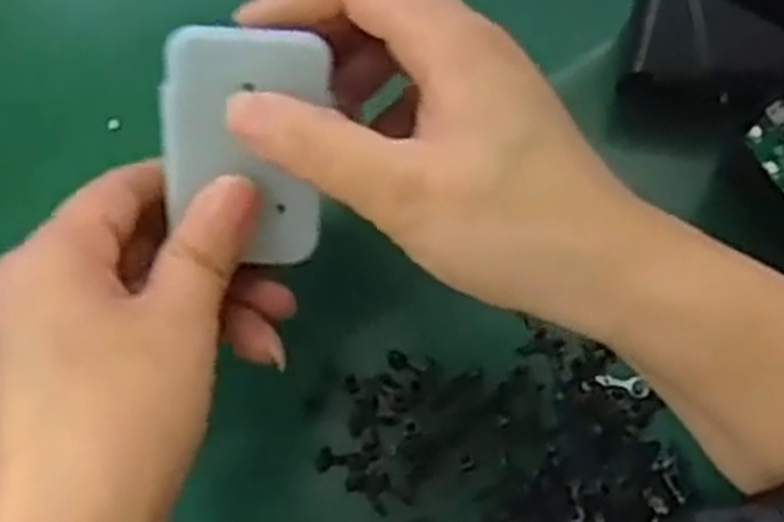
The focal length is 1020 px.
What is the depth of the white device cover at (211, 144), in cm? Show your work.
Edge pixels: (245, 27), (245, 263)
Actual size ≈ 6.6 cm
Size in the image = 263 - 27 = 236 px
Depth = focal length × actual size / size in the image = 1020 × 6.6 / 236 = 28.5 cm
